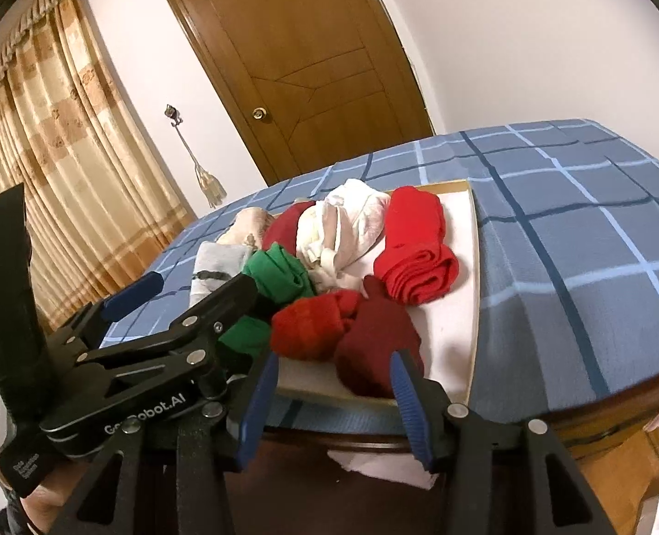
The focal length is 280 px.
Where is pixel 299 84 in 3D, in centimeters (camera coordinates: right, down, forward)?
(-14.2, -85.9, 112.2)

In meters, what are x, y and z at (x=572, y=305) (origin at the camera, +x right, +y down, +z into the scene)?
(0.173, 0.024, 0.146)

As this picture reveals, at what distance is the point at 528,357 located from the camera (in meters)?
0.137

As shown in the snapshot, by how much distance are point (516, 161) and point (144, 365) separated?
0.463m

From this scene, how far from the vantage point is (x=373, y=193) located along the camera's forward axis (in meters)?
0.313

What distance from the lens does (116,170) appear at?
106.2 centimetres

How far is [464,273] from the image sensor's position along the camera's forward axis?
8.63 inches

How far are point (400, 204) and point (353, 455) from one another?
0.223 metres

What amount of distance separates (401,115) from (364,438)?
4.700 feet

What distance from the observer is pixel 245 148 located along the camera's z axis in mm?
1264

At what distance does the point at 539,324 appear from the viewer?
15.0 centimetres

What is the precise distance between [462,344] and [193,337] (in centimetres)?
16.3

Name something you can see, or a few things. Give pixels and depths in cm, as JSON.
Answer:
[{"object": "dark red roll", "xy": [375, 338], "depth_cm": 15.7}]

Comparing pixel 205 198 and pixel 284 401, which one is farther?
pixel 205 198

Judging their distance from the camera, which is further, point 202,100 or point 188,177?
point 188,177

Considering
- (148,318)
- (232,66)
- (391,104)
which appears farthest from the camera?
(391,104)

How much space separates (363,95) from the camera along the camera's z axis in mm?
1178

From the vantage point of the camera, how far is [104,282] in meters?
1.366
